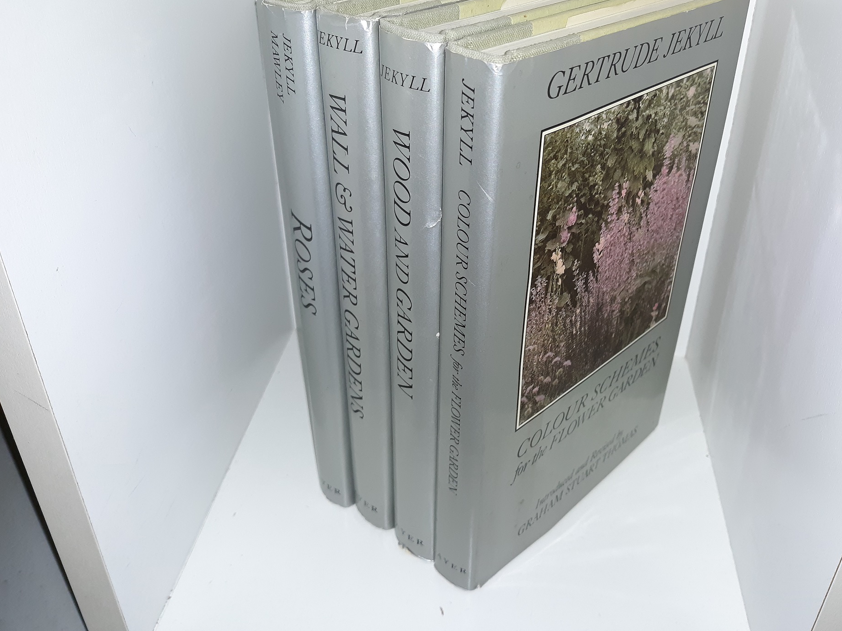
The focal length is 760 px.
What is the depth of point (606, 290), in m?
0.295
